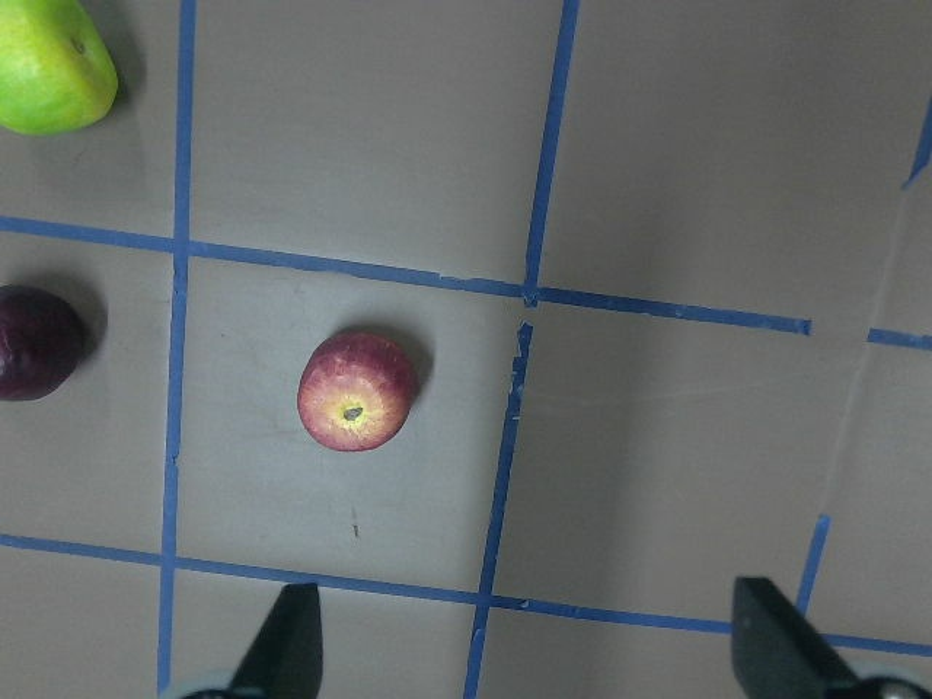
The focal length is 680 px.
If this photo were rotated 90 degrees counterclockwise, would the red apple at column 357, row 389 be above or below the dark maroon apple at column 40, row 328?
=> Above.
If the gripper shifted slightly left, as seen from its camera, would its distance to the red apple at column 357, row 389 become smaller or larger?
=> Smaller.
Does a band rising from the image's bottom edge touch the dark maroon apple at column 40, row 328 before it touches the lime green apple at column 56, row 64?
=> Yes.
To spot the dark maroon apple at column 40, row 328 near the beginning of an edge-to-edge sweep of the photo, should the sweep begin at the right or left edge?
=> Left.
